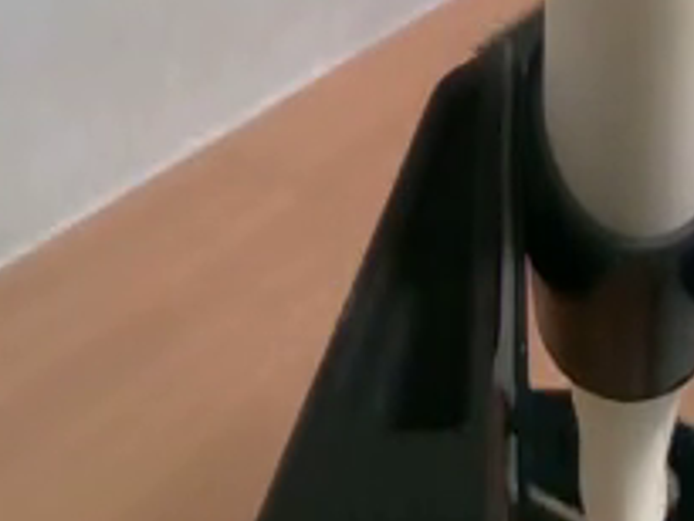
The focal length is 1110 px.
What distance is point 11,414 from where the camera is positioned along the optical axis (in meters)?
0.610

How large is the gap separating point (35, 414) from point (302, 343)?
137 mm

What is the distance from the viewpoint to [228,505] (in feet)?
1.785

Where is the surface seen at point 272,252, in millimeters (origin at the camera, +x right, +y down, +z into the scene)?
(-42, -6, 678)

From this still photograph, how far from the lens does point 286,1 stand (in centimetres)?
78.5

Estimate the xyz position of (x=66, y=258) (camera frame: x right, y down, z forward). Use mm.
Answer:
(-163, -3, 695)

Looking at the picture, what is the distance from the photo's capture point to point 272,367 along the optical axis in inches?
23.88

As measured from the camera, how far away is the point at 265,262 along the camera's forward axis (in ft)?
2.200

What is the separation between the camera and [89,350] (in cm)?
63.5

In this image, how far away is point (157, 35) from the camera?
720mm

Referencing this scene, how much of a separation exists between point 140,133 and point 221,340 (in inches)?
7.13

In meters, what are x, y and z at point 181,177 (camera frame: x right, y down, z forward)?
(-0.105, -0.055, 0.742)

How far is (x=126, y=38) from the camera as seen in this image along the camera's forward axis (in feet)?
2.311

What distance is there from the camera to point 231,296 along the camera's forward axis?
65.1cm

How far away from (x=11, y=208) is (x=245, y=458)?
0.802ft

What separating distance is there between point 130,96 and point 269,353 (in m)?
0.214
